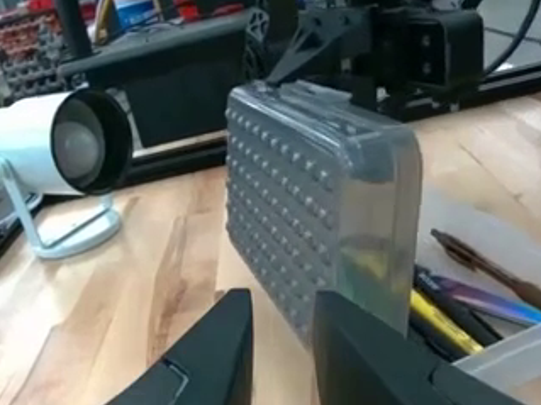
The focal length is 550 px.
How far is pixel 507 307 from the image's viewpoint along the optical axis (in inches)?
13.91

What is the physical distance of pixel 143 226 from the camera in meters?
0.60

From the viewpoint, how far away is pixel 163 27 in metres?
1.18

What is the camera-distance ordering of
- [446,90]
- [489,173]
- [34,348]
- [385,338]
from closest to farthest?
1. [385,338]
2. [446,90]
3. [34,348]
4. [489,173]

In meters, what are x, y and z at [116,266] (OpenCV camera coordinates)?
(-0.150, 0.062, 0.521)

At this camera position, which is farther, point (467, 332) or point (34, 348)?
point (34, 348)

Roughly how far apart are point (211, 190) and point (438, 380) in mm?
587

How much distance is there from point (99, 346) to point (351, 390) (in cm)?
36.2

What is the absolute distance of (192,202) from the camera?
0.63m

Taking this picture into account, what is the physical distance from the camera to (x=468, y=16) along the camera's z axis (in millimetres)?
360

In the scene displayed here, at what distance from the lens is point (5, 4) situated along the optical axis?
409.3 cm

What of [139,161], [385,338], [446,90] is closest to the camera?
[385,338]

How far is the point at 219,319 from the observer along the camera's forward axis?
89 millimetres

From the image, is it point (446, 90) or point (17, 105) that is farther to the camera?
point (17, 105)

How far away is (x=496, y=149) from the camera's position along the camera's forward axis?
0.59 metres

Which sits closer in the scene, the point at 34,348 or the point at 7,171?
the point at 34,348

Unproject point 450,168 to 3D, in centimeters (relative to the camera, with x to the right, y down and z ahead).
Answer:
(18.0, -3.4, 56.8)

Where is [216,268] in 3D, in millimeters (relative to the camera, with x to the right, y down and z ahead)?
(-48, 58, 478)

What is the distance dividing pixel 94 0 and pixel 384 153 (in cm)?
126.4

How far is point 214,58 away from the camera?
1.02 meters

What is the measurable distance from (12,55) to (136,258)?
11.642 ft

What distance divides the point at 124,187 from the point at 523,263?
0.51 meters

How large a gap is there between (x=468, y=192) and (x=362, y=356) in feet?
1.54
